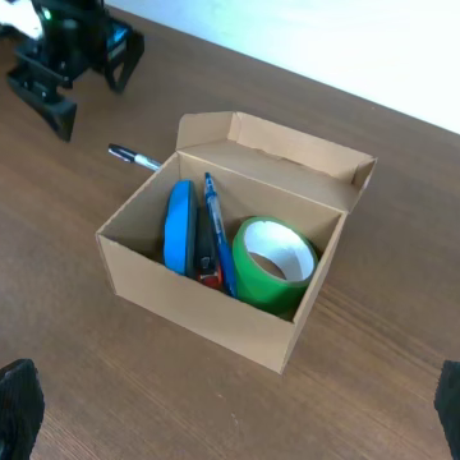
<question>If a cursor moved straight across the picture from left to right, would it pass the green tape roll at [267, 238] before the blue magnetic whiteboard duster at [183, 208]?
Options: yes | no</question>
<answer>no</answer>
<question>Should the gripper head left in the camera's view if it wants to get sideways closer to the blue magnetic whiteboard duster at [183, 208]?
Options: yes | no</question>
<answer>yes</answer>
